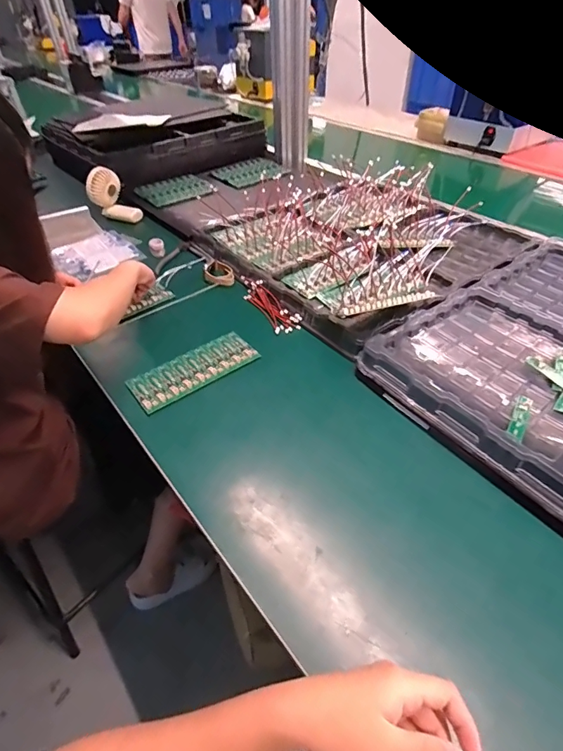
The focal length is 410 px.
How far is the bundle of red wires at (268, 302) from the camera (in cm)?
76.4
